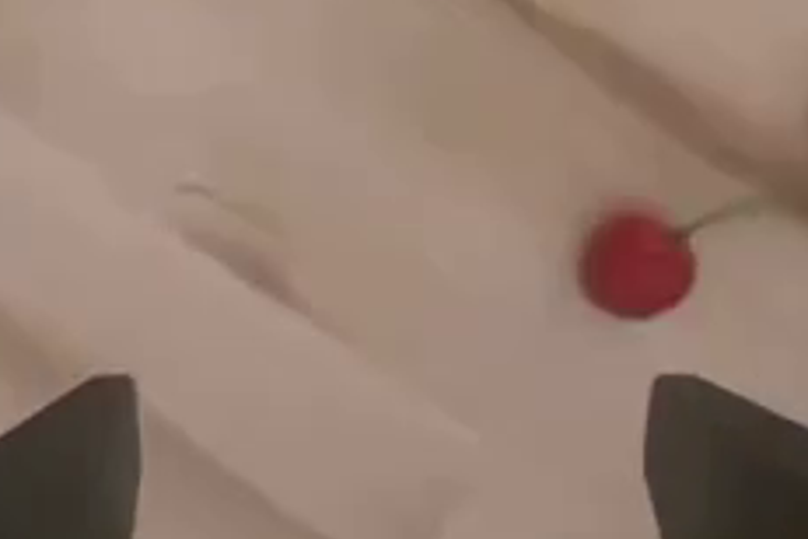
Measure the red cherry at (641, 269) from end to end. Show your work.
Physical size ~ 2.6 cm
Edge pixels: (585, 241), (688, 292)
Apparent size = sqrt((688 - 585)**2 + (292 - 241)**2) = 115 px
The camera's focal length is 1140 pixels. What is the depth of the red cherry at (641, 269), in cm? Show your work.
Distance from the camera = focal length * physical size / apparent size = 1140 * 2.6 / 115 = 25.8 cm
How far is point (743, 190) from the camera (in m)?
0.26
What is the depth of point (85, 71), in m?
0.27
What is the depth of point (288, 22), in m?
0.27
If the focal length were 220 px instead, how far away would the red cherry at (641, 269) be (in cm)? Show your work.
Distance from the camera = focal length * physical size / apparent size = 220 * 2.6 / 115 = 5.0 cm
